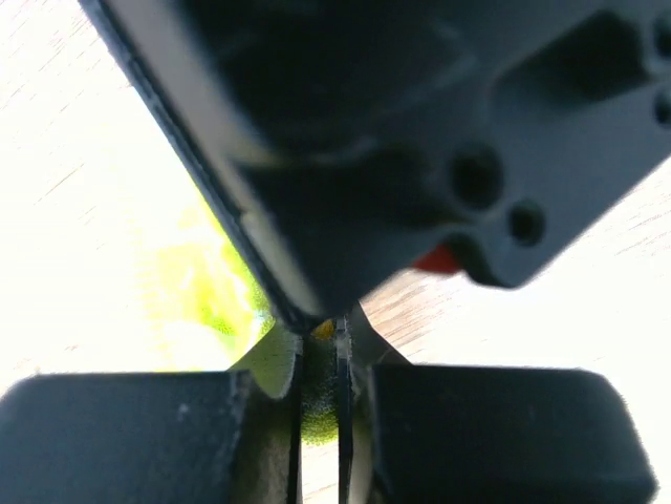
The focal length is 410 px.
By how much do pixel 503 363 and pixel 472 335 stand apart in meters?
0.017

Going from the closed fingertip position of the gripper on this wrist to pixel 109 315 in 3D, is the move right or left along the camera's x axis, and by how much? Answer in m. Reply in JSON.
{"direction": "left", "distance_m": 0.098}

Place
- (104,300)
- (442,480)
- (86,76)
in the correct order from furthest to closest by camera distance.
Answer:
(104,300) > (86,76) > (442,480)

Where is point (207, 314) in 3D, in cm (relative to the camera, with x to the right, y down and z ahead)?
(-4.9, 2.3, 15.6)

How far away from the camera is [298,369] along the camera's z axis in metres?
0.083

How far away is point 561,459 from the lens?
30 mm

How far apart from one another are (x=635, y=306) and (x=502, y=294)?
1.81 inches

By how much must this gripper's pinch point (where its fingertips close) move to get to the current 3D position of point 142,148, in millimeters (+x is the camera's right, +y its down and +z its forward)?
(-73, -60, 11)

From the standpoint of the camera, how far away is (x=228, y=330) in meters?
0.154

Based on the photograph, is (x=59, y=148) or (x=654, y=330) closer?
(x=654, y=330)

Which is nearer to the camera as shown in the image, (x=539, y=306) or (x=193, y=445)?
(x=193, y=445)

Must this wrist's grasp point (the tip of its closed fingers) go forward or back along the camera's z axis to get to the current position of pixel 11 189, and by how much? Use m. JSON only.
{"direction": "forward", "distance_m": 0.027}

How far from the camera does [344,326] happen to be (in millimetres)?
111

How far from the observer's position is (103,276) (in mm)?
179

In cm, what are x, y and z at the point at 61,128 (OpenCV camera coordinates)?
(-11.2, -5.1, 16.6)

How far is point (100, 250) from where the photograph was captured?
0.577ft

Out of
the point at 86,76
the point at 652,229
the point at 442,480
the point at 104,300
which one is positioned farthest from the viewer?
the point at 104,300

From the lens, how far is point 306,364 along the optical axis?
93 mm

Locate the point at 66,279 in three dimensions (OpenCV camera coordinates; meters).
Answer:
(-0.121, 0.011, 0.182)

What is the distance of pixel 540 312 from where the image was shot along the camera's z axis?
152 millimetres

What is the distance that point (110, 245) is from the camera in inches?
6.87

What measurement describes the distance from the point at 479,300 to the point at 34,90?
0.194 m

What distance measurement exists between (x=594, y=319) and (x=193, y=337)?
151 millimetres

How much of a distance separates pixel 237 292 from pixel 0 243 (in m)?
0.122

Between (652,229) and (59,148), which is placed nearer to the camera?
(652,229)

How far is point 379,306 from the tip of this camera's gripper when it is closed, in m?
0.023
